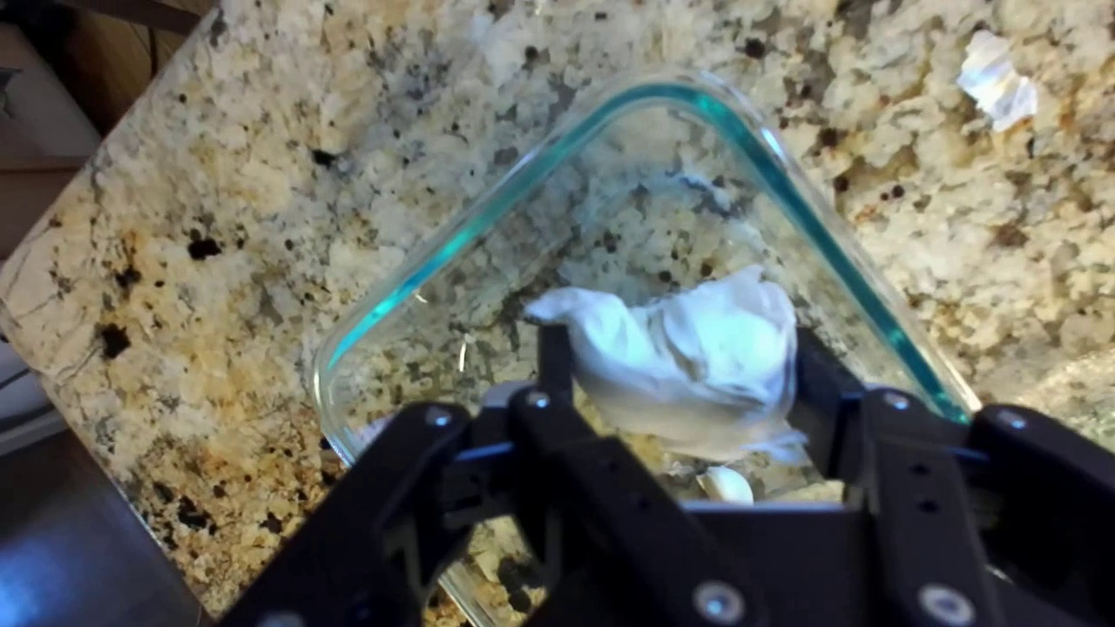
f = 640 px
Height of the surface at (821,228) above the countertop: 62 mm.
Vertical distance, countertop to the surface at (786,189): 62 mm.
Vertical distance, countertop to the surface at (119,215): 0 mm.
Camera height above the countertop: 229 mm.
